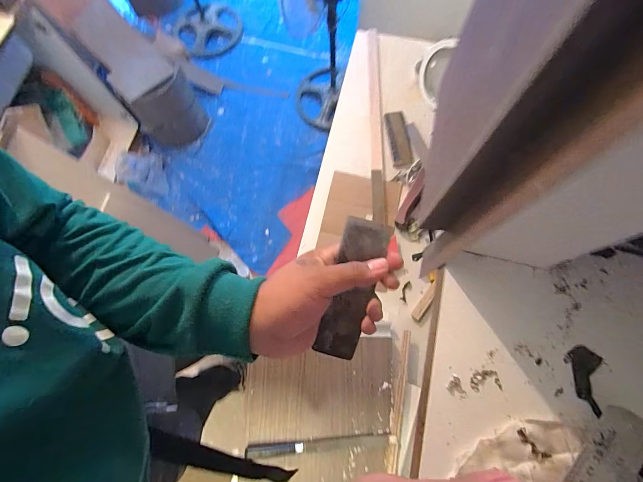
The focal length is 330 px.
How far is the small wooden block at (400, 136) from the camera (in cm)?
95.5
